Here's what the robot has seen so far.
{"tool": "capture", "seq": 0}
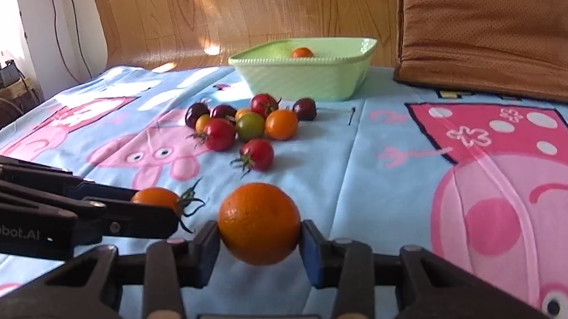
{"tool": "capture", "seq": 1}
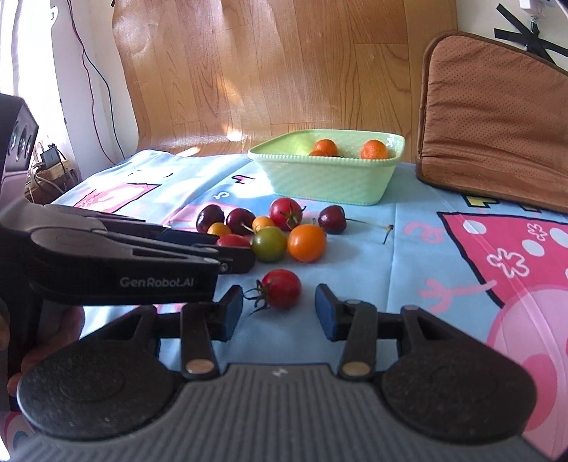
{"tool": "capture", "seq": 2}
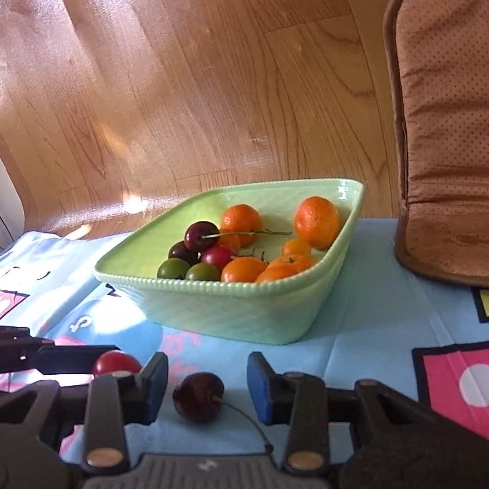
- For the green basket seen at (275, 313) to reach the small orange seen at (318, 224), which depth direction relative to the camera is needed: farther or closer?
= farther
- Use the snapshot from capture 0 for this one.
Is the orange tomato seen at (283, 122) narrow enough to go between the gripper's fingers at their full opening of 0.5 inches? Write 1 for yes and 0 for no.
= 0
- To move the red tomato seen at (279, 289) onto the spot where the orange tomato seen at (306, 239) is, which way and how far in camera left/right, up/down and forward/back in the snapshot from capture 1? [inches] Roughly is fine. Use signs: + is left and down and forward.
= [-1, -1, +2]
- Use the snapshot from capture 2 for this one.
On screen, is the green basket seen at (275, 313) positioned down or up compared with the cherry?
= up
